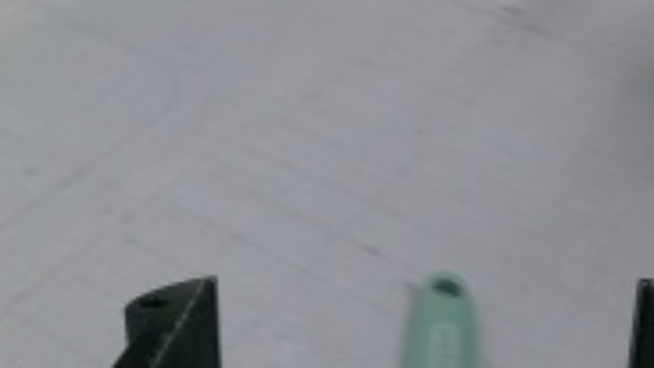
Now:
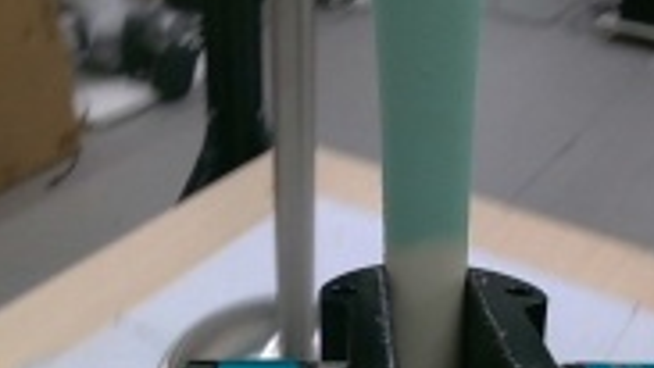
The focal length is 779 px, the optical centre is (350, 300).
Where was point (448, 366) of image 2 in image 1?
moved
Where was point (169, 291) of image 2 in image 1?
out of view
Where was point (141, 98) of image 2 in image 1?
out of view
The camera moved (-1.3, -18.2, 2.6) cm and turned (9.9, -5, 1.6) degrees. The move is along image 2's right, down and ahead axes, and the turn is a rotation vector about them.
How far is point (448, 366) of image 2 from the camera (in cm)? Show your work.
In image 1: it moved, so can't triangulate
Depth ~ 9.9 cm
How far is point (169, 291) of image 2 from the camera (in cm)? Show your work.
In image 1: out of view, so can't triangulate
Depth ~ 48.8 cm
